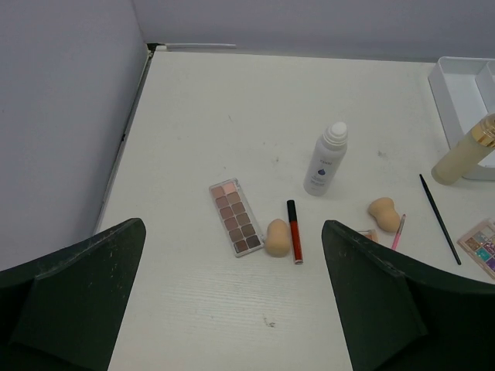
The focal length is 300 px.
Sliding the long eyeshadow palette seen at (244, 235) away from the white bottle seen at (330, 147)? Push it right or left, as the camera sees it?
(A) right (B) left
(B) left
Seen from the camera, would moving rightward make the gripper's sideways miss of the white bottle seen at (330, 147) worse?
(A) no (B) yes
(A) no
